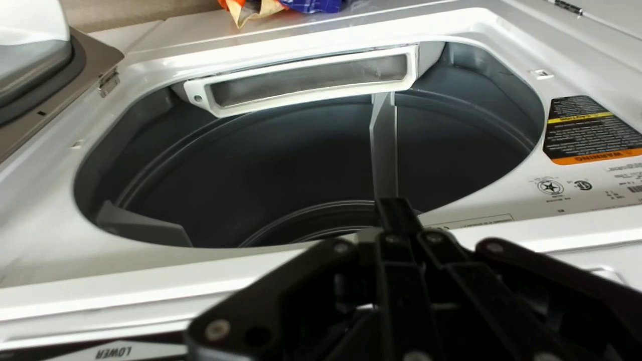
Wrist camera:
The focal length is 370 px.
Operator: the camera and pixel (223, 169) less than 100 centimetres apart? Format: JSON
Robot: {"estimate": true}
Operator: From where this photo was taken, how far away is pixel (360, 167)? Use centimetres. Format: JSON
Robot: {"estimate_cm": 89.8}
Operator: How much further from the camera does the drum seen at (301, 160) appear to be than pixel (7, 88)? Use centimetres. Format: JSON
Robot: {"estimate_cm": 46.2}
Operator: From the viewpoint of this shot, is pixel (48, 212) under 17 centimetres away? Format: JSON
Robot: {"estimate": false}
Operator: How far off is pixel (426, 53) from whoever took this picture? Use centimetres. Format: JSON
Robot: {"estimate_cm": 64.7}
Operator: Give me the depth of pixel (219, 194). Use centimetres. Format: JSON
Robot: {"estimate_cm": 81.3}
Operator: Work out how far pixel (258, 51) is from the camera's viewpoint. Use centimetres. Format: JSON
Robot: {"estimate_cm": 63.0}
